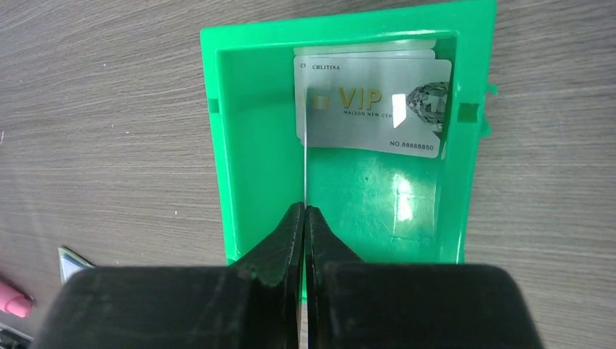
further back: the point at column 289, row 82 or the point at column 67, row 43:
the point at column 67, row 43
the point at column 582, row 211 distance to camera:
0.17 m
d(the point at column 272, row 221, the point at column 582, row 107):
0.18 m
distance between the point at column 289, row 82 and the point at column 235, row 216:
0.09 m
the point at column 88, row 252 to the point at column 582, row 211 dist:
0.50 m
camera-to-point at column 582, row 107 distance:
0.16 m
